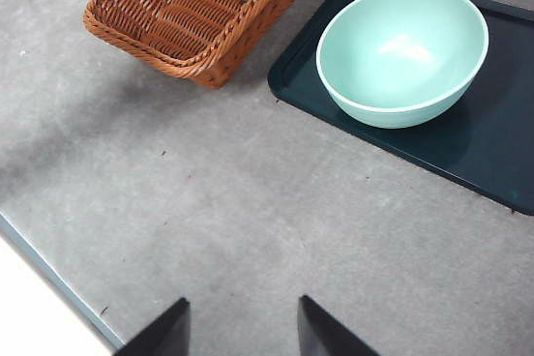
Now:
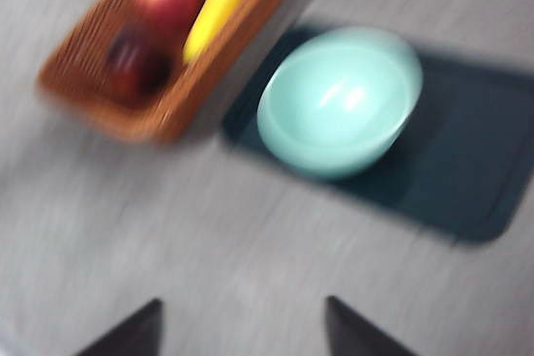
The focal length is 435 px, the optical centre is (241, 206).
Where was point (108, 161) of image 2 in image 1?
[153, 101]
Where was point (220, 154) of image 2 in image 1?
[267, 102]
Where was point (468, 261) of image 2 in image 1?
[525, 229]
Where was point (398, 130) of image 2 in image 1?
[466, 84]
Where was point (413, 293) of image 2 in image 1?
[462, 257]
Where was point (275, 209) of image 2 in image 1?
[322, 161]
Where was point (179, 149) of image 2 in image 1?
[226, 94]
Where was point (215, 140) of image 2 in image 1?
[264, 87]
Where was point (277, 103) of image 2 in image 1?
[335, 50]
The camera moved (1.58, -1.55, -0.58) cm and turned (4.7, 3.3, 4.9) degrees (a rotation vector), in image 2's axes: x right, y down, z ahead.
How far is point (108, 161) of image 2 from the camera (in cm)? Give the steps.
In image 1: (153, 101)
Lens distortion: small
With the camera's turn undone = (153, 101) rotated by (-4.7, -3.3, -4.9) degrees = (121, 146)
Disparity in y = 146 - 161 = -15 px
Pixels from centre = 146 - 206 = -60 px
Depth = (focal length * move down - pixels from centre * move ahead) / disparity = (435 * (-1.55) - (-60) * (-0.58)) / (-15) = (-674.25 - 34.8) / (-15) = -709.05 / (-15) = 47.3 cm
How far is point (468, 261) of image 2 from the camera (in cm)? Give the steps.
In image 1: (525, 229)
Lens distortion: small
With the camera's turn undone = (525, 229) rotated by (-4.7, -3.3, -4.9) degrees = (494, 241)
Disparity in x = 494 - 468 = 26 px
Pixels from centre = 494 - 241 = 253 px
Depth = (focal length * move right - pixels from centre * move ahead) / disparity = (435 * 1.58 - 253 * (-0.58)) / 26 = (687.3 - (-146.74)) / 26 = 834.04 / 26 = 32.1 cm
